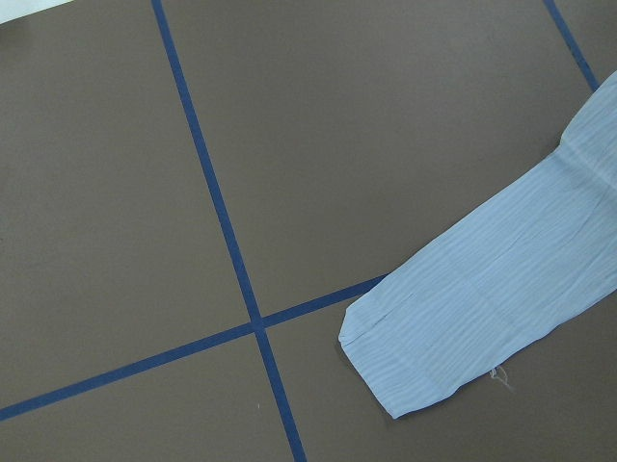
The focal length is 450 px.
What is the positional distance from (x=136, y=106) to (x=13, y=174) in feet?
0.454

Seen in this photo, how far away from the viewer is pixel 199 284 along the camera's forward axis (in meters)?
0.417

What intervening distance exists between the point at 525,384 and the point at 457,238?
142 millimetres

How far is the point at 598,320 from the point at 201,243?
372 millimetres

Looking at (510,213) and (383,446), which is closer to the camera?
(383,446)

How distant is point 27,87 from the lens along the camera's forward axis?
1.522 feet

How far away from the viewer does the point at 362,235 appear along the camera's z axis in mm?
426

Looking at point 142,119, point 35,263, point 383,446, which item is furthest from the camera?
point 142,119

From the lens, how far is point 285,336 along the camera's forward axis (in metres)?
0.406

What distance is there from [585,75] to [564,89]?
0.096ft

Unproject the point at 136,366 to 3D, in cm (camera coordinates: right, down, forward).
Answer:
(-15.5, 11.9, 40.2)

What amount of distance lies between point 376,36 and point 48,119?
0.349 metres

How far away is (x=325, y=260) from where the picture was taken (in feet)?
1.382

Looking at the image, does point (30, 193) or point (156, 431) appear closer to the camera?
point (156, 431)

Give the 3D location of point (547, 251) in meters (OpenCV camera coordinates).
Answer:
(0.222, 0.017, 0.418)

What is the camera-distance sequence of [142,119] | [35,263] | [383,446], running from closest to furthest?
1. [383,446]
2. [35,263]
3. [142,119]

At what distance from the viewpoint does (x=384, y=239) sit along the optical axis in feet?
1.394

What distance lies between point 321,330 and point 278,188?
14.2cm

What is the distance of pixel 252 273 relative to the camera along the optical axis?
1.375ft

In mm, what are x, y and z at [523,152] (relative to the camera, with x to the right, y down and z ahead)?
(211, -80, 442)

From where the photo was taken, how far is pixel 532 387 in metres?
0.394

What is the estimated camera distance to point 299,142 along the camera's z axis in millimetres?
447

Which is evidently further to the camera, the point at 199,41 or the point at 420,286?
the point at 199,41
